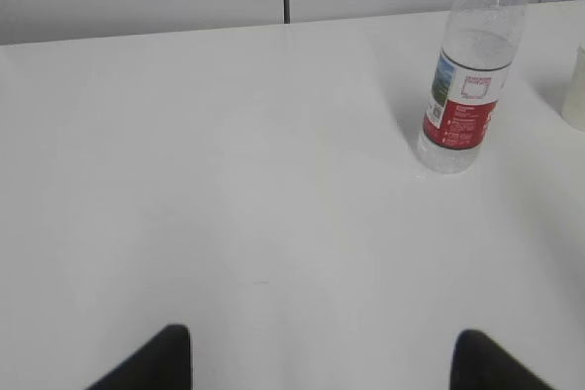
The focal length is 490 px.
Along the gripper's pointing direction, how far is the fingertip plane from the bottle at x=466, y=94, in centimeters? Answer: 35.3
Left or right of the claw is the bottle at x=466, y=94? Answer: right
